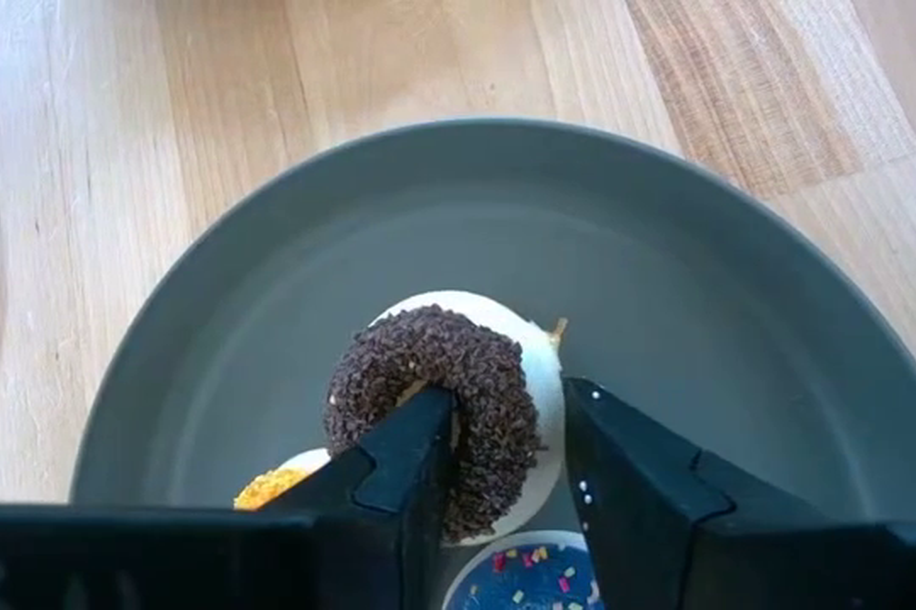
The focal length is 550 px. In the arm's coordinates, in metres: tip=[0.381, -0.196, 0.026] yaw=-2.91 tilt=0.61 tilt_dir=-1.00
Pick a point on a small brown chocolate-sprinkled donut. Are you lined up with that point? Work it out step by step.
Small brown chocolate-sprinkled donut: pixel (496, 405)
Going straight down, the gripper lands at: (496, 404)
Gap right in the image: about 0.001 m
Gap up in the image: about -0.001 m
Image right, in the arm's axes = (cos(yaw), sin(yaw)) = (cos(-2.91), sin(-2.91)) = (-0.973, -0.230)
Image up, in the arm's axes = (-sin(yaw), cos(yaw)) = (0.230, -0.973)
Move = gap right * image right + gap up * image up = 0.001 * (-0.973, -0.230) + (-0.001) * (0.230, -0.973) = (-0.001, 0.001) m
New position = tip + move = (0.381, -0.196) + (-0.001, 0.001) = (0.380, -0.195) m
Distance to move = sqrt((-0.001)^2 + 0.001^2) = 0.001 m
Lined up (within 0.02 m)? 0.001 < 0.02, so yes
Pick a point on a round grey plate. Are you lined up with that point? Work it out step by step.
Round grey plate: pixel (713, 305)
Going straight down, the gripper lands at: (496, 404)
Gap right in the image: about 0.050 m
Gap up in the image: about 0.025 m
Image right, in the arm's axes = (cos(yaw), sin(yaw)) = (cos(-2.91), sin(-2.91)) = (-0.973, -0.230)
Image up, in the arm's axes = (-sin(yaw), cos(yaw)) = (0.230, -0.973)
Move = gap right * image right + gap up * image up = 0.050 * (-0.973, -0.230) + 0.025 * (0.230, -0.973) = (-0.043, -0.036) m
New position = tip + move = (0.381, -0.196) + (-0.043, -0.036) = (0.338, -0.232) m
Distance to move = sqrt((-0.043)^2 + (-0.036)^2) = 0.056 m
Lined up (within 0.02 m)? 0.056 >= 0.02, so no
